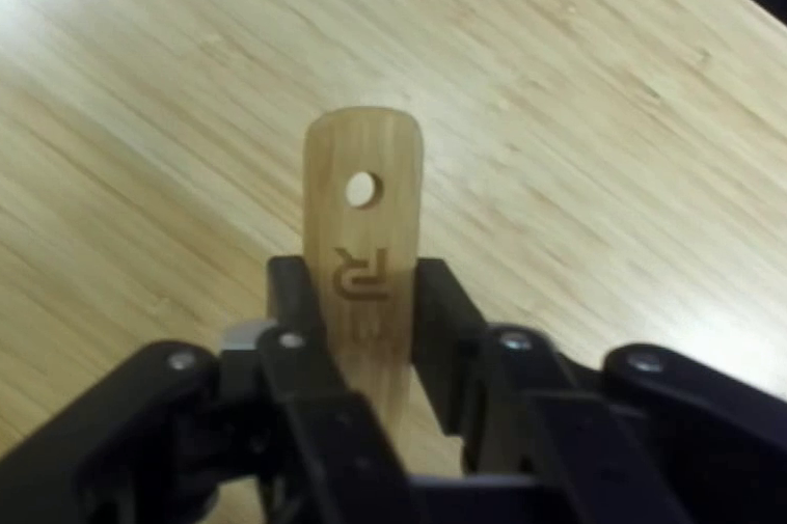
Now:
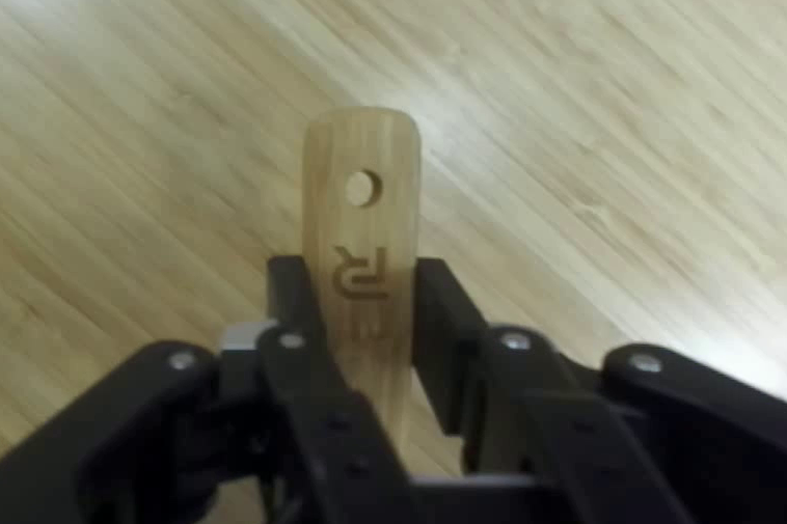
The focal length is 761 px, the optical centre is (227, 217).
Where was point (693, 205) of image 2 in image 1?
hidden
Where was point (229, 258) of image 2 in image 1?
hidden
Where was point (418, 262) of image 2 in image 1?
on the gripper
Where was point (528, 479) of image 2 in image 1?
on the gripper
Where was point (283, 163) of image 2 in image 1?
hidden
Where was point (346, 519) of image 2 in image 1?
on the gripper
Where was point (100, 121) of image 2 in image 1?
[87, 331]
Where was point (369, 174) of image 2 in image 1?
moved
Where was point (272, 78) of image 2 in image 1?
[239, 275]
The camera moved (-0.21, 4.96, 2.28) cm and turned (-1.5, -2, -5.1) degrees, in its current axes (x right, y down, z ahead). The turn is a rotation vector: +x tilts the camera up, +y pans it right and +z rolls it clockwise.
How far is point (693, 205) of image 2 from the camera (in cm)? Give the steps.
Same point in image 1: hidden, so can't triangulate
Depth by eye ≈ 21.1 cm
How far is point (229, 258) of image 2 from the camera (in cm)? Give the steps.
Same point in image 1: hidden, so can't triangulate
Depth by eye ≈ 20.4 cm
